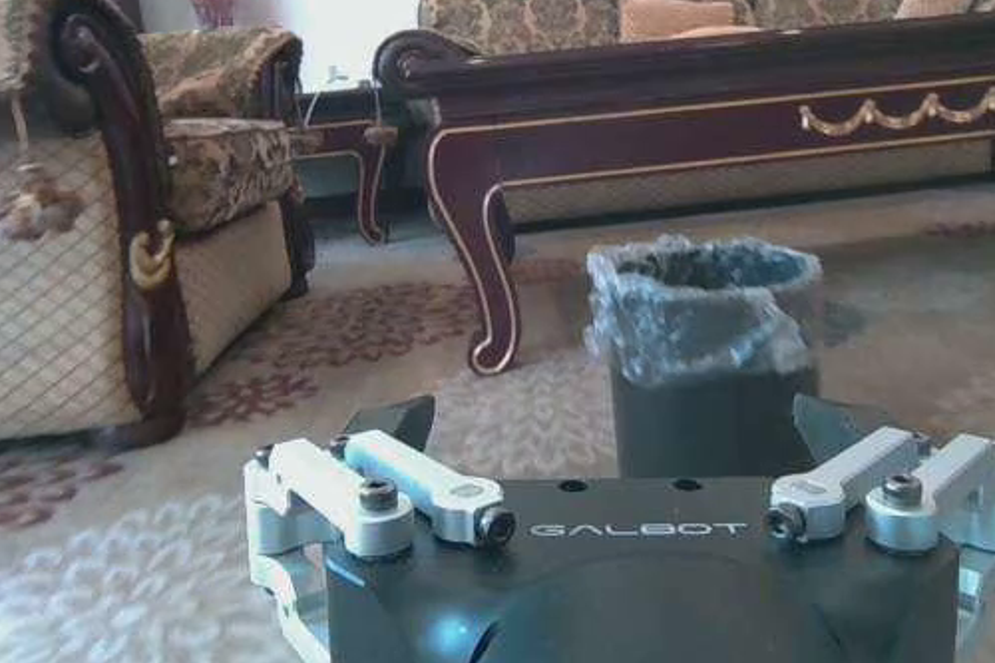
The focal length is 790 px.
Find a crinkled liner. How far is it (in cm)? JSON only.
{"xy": [685, 311], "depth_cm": 70.0}
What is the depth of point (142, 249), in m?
1.12
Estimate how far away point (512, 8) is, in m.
2.97
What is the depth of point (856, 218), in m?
2.29
